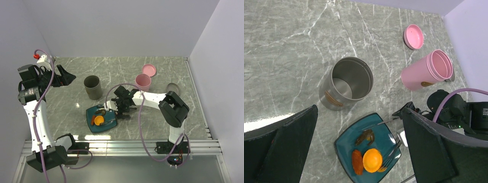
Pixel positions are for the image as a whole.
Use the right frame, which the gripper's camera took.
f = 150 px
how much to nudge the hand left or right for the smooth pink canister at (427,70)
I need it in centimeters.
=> 20.8 centimeters right
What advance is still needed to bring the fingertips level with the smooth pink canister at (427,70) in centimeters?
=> 29.5 centimeters
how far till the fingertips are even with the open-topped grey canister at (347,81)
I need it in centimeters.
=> 24.6 centimeters
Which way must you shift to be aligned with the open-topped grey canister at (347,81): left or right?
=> left
